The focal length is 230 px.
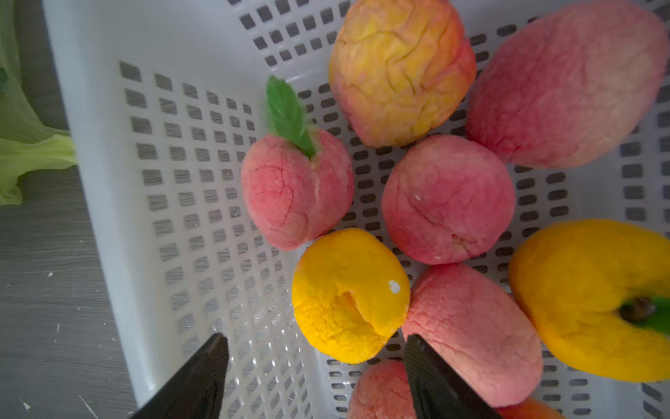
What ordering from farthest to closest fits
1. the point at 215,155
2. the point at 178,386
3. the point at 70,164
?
the point at 70,164, the point at 215,155, the point at 178,386

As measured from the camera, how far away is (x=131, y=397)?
0.244 meters

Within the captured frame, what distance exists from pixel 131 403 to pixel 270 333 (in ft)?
0.720

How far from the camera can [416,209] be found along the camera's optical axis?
0.394 feet

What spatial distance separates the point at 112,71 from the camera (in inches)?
3.75

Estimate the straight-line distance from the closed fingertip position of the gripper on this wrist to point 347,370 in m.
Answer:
0.113

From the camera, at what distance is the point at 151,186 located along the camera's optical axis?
0.104 meters

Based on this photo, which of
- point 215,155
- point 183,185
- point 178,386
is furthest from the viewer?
point 215,155

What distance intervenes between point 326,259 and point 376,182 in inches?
2.66

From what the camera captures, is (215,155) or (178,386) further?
(215,155)

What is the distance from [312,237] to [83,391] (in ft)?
1.102

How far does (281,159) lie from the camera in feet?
0.363

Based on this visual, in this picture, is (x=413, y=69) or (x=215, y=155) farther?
(x=215, y=155)

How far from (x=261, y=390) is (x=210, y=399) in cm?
7.4

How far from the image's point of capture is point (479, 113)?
12.1 cm

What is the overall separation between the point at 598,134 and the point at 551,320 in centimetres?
7.8

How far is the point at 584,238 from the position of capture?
10.5cm

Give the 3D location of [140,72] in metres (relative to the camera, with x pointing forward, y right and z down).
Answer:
(0.105, -0.081, -0.058)

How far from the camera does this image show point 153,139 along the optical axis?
0.352 feet

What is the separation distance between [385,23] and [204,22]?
0.088 meters

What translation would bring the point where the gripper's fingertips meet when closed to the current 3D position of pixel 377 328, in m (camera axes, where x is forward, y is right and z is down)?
(0.023, 0.027, 0.004)

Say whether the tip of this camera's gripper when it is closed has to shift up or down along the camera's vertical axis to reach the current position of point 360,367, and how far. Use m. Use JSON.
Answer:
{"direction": "down", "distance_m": 0.063}

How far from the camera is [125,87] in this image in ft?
0.325

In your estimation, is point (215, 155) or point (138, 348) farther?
point (215, 155)

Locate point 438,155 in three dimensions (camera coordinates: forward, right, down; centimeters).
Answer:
(11.3, 5.6, -2.5)

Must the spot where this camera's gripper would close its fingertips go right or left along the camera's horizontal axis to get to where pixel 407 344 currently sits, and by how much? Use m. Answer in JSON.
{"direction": "right", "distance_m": 0.033}

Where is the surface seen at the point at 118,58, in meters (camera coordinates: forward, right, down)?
(0.097, -0.085, -0.059)
